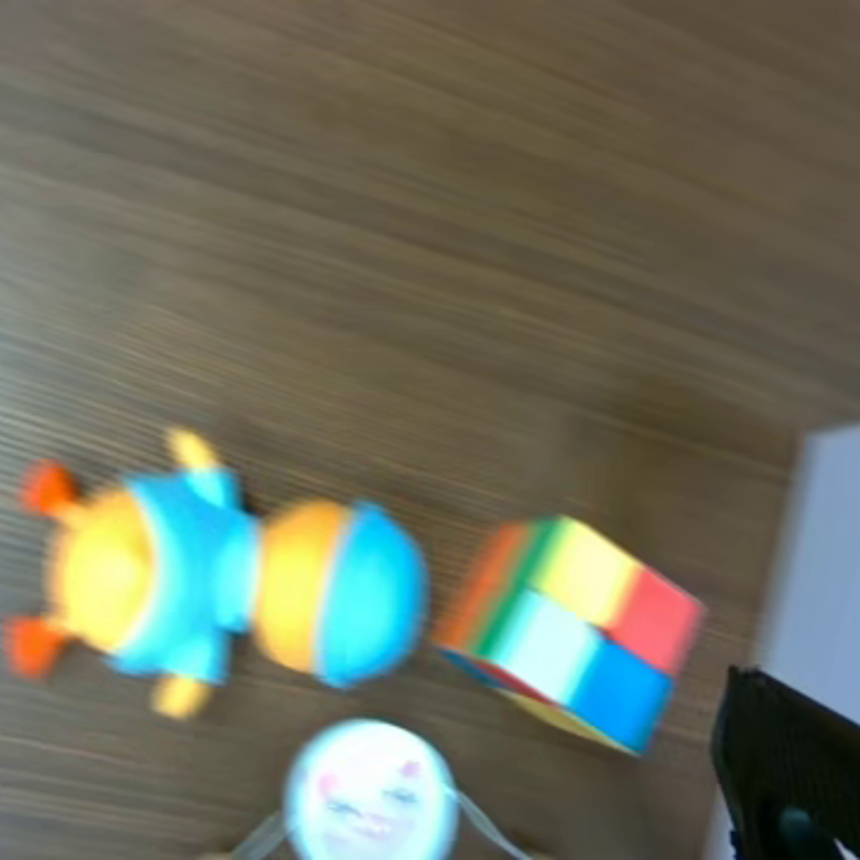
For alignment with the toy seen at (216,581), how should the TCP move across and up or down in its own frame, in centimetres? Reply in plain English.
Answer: To center the toy seen at (216,581) on the tool axis, the gripper moves 3.6 centimetres to the left and 6.0 centimetres down.
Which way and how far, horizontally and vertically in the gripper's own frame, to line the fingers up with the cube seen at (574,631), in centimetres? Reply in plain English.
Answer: The sideways and vertical offset from the gripper's axis to the cube seen at (574,631) is 6.6 centimetres to the right and 7.8 centimetres down.
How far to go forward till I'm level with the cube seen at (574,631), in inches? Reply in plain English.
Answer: In the gripper's forward direction, the gap from the tips to the cube seen at (574,631) measures 4.1 inches.
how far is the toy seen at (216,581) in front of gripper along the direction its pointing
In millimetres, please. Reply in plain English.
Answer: Ignoring sideways offset, the toy seen at (216,581) is ahead of the fingertips along the approach axis by 104 millimetres.
